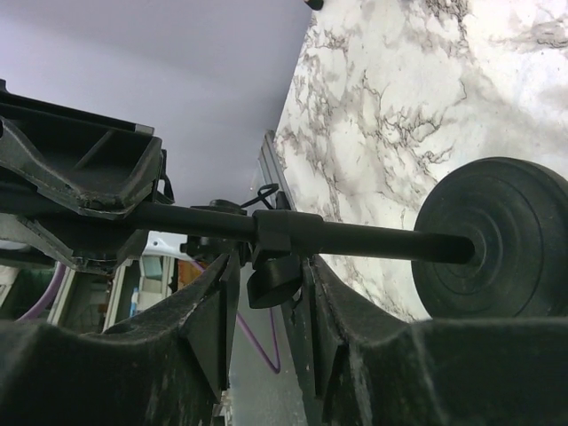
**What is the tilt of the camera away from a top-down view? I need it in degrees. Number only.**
71

